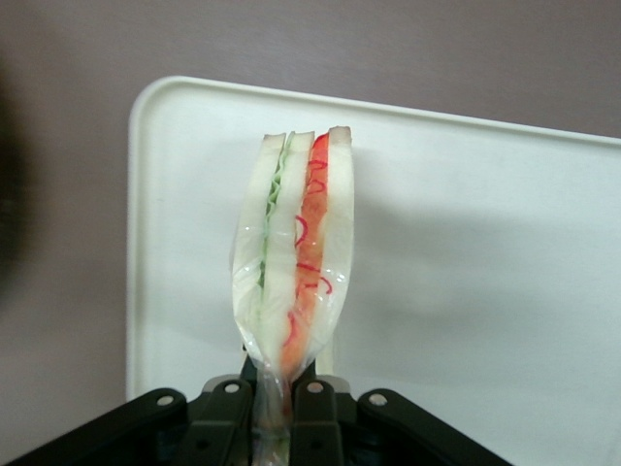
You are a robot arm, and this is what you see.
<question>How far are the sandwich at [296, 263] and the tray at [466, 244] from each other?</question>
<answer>14.4 centimetres</answer>
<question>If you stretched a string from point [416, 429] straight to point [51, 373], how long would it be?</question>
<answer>32.5 centimetres</answer>
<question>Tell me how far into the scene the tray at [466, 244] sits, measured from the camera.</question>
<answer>24.8 centimetres</answer>
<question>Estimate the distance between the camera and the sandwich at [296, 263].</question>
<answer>15.2 centimetres</answer>
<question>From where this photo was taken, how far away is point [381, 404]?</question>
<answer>10.7 centimetres</answer>
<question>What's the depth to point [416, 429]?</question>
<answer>9.6 centimetres</answer>
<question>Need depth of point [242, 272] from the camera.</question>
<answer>15.5 centimetres</answer>
